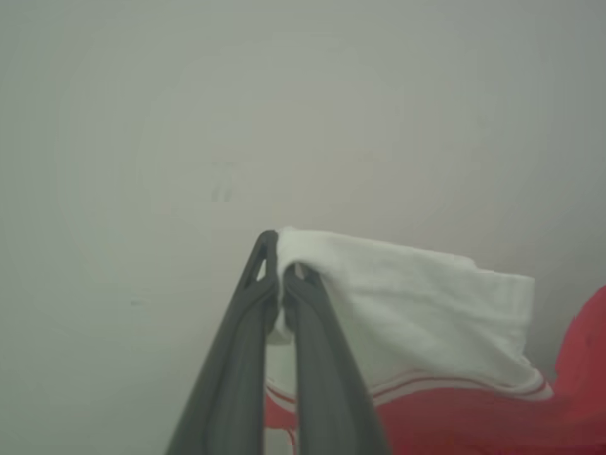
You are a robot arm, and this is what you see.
farther item, the point at (213, 117) vs the point at (424, 164):
the point at (424, 164)
depth to the point at (145, 229):
31 centimeters
the point at (69, 74) distance from lens:
26 centimeters
range to the point at (95, 101):
27 centimeters
the point at (473, 155) z-depth:
35 centimeters
the point at (329, 196) depth value:
33 centimeters
